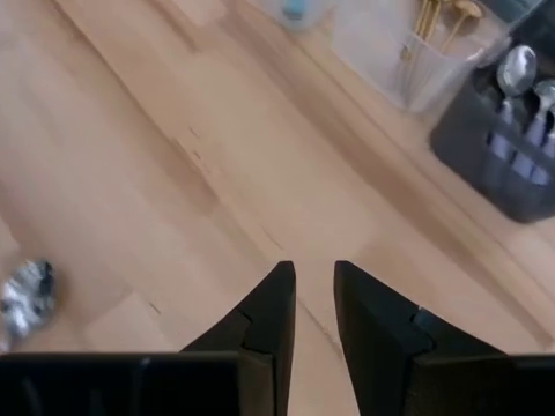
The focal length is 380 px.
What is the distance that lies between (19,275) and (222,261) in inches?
5.44

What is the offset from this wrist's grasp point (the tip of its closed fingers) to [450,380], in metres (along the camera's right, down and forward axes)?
(0.010, 0.003, -0.061)

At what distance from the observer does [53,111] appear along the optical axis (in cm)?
32.4

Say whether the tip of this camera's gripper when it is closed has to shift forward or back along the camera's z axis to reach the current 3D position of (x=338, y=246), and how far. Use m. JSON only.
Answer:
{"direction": "forward", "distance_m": 0.194}

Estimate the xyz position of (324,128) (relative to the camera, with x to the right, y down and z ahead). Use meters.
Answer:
(0.043, -0.072, 0.344)

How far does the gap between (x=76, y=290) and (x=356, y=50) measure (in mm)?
335

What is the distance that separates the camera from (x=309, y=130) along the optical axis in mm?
342

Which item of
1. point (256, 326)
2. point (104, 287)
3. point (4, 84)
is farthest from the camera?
point (4, 84)

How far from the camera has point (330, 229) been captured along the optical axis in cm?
30.8

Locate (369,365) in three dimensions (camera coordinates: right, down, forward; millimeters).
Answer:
(19, 33, 77)

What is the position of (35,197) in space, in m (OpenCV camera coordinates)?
(-0.189, -0.009, 0.294)

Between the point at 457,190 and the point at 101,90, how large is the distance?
330 millimetres

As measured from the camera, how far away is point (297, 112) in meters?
0.348

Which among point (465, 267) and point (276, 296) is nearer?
point (276, 296)

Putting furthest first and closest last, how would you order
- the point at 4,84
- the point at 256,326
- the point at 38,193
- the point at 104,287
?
the point at 4,84 → the point at 38,193 → the point at 104,287 → the point at 256,326

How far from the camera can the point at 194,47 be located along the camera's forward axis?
364 millimetres

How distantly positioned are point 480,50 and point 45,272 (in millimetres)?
458

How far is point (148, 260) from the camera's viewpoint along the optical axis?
0.284m

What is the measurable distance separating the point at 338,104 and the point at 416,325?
12.35 inches

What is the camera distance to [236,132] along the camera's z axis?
13.12 inches

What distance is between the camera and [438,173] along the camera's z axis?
1.107 feet

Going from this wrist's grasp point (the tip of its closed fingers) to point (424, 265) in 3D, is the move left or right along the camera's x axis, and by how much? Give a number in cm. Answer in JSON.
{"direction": "right", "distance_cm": 10.8}

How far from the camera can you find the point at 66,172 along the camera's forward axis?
0.998 ft

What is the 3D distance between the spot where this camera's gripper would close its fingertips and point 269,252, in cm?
18.8

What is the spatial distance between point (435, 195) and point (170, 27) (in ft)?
0.982

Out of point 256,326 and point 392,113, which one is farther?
point 392,113

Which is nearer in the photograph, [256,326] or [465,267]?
[256,326]
